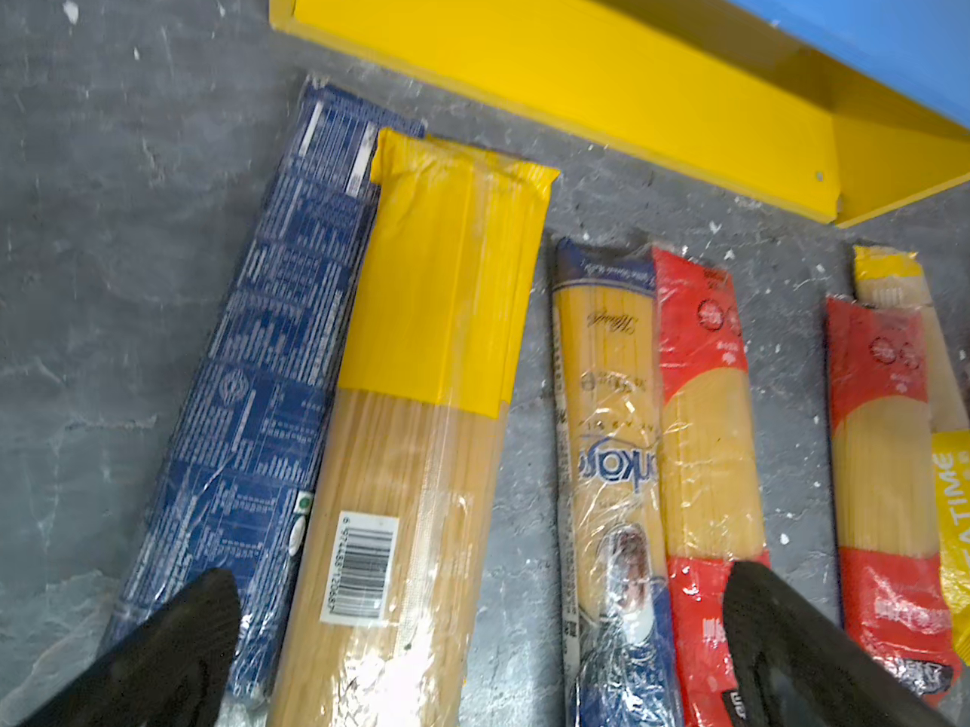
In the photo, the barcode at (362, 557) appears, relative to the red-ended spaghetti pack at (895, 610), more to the left.
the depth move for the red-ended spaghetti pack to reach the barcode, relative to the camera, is closer
